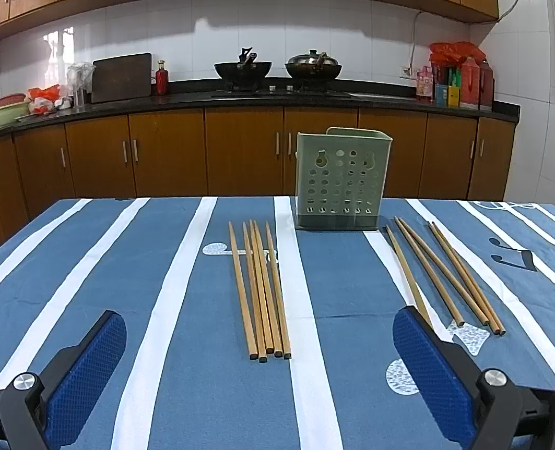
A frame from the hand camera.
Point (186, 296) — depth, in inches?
13.0 inches
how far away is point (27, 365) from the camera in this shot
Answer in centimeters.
20.7 centimeters
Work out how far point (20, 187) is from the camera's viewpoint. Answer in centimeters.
143.9 centimeters
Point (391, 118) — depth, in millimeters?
1570 millimeters
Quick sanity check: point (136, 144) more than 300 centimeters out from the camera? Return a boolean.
false
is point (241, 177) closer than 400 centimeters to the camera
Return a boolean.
true
